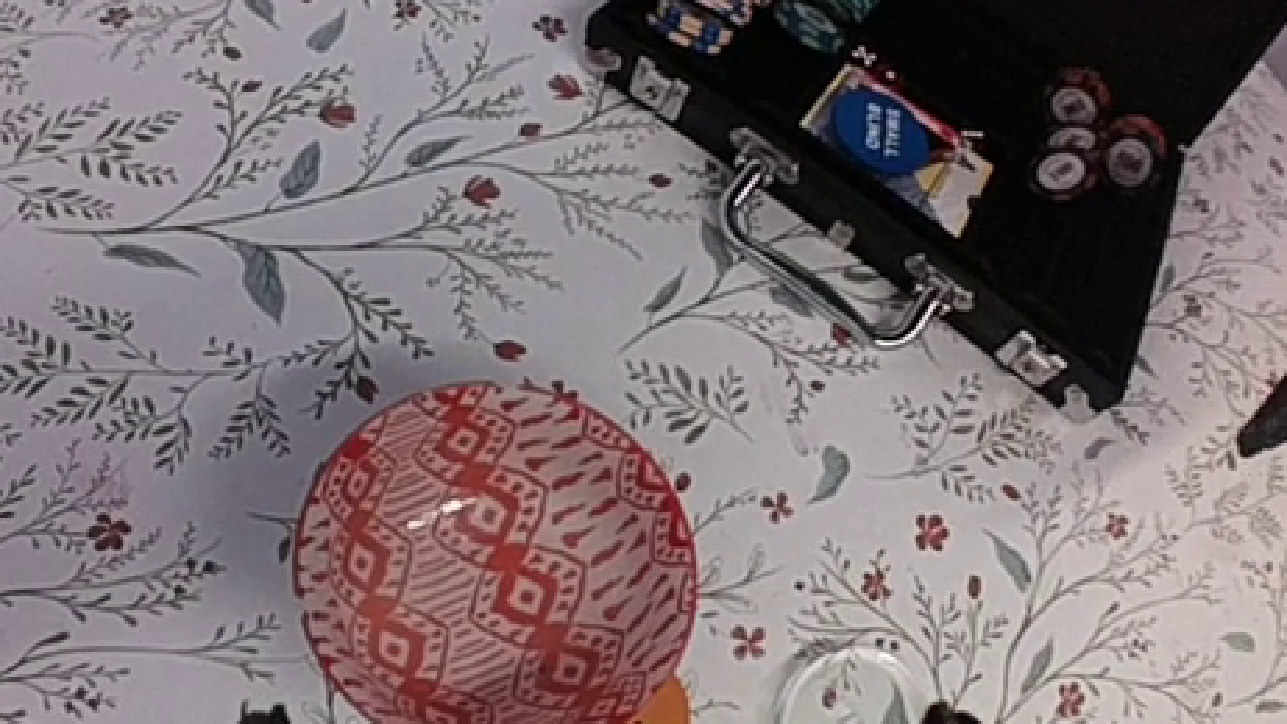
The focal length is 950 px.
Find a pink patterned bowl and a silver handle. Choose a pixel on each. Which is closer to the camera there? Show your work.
Pink patterned bowl: at (497, 577), depth ~ 30.6 cm
Silver handle: at (753, 179), depth ~ 40.7 cm
Compare the depths: 30.6 < 40.7
Closer to the camera: pink patterned bowl
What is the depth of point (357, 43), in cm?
42.3
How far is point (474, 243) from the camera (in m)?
0.382
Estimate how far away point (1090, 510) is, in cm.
38.3
